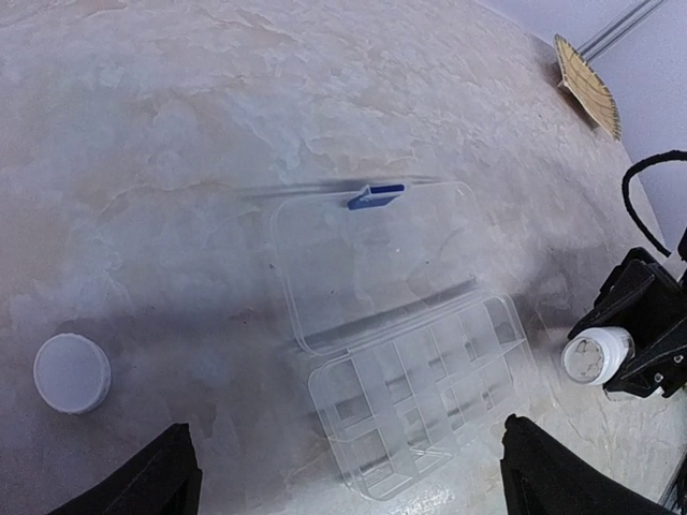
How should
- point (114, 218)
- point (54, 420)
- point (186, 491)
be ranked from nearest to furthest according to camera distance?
point (186, 491)
point (54, 420)
point (114, 218)

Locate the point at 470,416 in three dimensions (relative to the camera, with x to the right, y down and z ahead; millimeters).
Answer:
(69, 87, 188)

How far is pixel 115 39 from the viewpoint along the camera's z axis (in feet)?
0.564

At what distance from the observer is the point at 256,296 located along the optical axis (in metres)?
0.161

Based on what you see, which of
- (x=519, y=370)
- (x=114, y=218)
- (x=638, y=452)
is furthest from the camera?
(x=638, y=452)

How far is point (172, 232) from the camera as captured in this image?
0.154 metres

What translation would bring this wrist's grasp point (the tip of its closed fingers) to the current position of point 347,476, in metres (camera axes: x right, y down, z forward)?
(0.000, 0.046, 0.054)

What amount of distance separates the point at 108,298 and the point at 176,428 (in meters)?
0.073

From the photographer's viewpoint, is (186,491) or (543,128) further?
(543,128)

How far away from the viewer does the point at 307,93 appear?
219mm

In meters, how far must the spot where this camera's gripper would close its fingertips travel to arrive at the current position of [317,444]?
0.063

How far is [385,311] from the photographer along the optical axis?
18.8 centimetres

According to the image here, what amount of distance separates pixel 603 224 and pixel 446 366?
0.306 meters

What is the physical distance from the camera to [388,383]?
0.571ft

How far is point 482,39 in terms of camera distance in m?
0.391

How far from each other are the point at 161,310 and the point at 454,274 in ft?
0.524

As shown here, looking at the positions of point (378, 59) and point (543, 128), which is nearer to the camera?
point (378, 59)

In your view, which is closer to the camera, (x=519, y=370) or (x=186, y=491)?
(x=186, y=491)

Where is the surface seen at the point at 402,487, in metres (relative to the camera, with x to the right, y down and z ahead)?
(0.027, 0.109, 0.157)

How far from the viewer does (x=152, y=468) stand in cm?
7.0

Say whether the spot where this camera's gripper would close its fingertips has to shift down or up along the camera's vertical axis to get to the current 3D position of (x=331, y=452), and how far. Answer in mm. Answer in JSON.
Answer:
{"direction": "down", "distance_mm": 33}

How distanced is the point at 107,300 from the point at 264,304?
68 mm

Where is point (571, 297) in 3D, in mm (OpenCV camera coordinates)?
(187, 33, 273)

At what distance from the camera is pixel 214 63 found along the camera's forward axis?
0.197 metres

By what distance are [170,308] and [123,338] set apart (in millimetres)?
23

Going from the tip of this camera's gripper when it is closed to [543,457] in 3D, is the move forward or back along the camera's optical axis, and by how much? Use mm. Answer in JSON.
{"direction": "back", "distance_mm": 24}

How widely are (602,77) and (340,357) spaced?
83.6 cm
